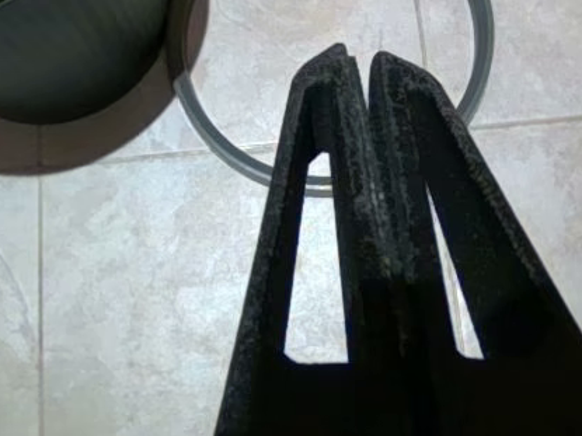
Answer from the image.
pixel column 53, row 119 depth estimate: 69.8 cm
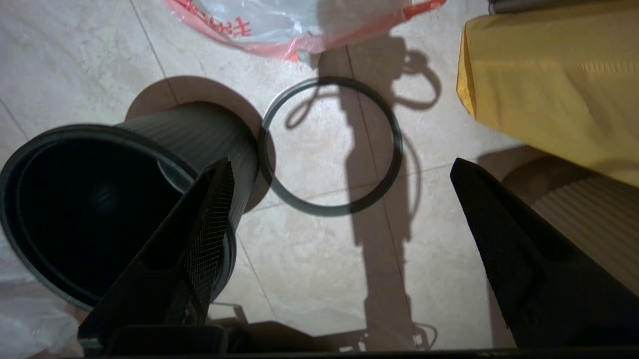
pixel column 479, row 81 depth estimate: 45.2 cm
